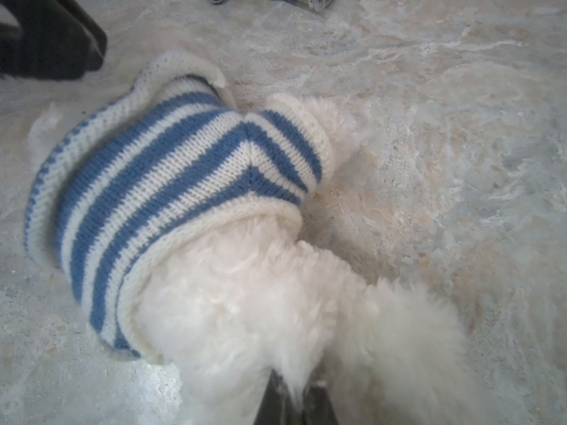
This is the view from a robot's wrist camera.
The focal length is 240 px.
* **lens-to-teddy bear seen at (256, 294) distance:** 9.0 cm
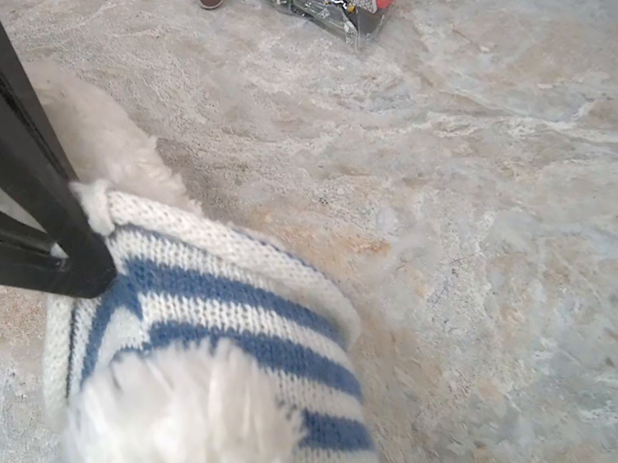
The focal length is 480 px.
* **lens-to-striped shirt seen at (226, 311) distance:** 12.2 cm
